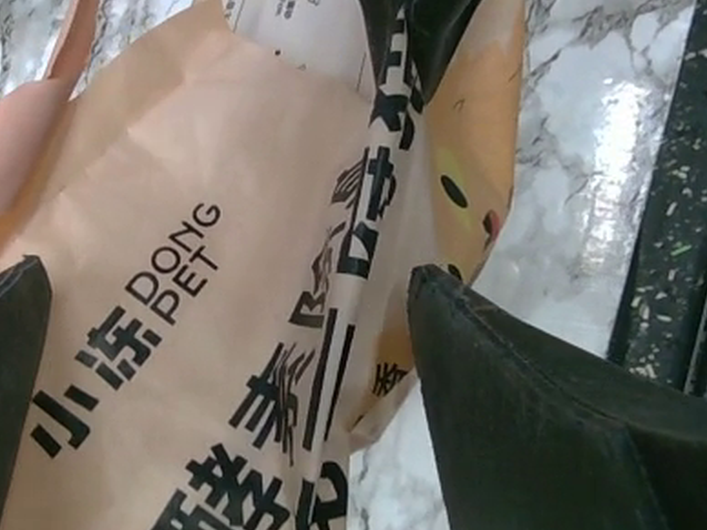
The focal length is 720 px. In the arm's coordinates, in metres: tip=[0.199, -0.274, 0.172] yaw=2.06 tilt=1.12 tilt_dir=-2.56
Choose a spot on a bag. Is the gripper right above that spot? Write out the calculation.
Bag: pixel (217, 204)
Where the gripper would land: (240, 291)
Error right in the picture ≈ -0.007 m
Error up in the picture ≈ 0.022 m
Picture right, in the arm's axes = (cos(yaw), sin(yaw)) = (cos(2.06), sin(2.06)) = (-0.470, 0.883)
Picture up, in the arm's axes = (-sin(yaw), cos(yaw)) = (-0.883, -0.470)
Move = error right × picture right + error up × picture up = -0.007 × (-0.470, 0.883) + 0.022 × (-0.883, -0.470) = (-0.016, -0.017) m
New position = tip + move = (0.199, -0.274) + (-0.016, -0.017) = (0.183, -0.291) m
Distance to move = √((-0.016)² + (-0.017)²) = 0.023 m
Lined up (within 0.02 m)? 0.023 ≥ 0.02, so no
